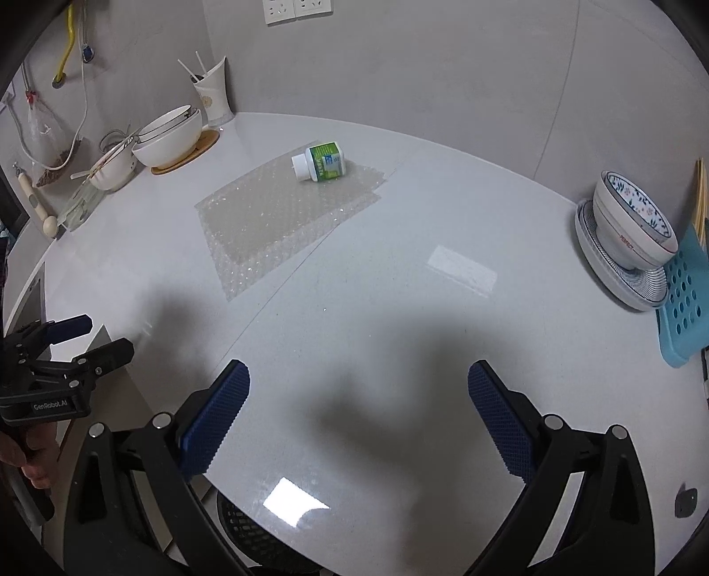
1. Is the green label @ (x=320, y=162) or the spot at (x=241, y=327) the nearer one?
The spot at (x=241, y=327)
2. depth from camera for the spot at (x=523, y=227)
0.300 meters
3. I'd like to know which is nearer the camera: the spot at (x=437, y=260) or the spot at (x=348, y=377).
The spot at (x=348, y=377)
